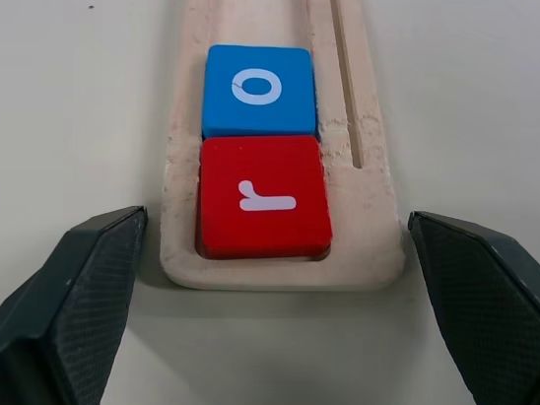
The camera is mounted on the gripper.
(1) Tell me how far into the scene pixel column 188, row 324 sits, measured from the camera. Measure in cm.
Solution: 9.4 centimetres
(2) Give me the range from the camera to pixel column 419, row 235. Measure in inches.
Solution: 3.7 inches
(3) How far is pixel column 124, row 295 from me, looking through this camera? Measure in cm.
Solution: 7.9 centimetres
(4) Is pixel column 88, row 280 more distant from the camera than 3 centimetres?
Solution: yes
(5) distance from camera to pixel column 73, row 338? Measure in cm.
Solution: 6.0 centimetres
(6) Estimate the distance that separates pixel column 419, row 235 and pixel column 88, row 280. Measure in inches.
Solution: 2.9 inches
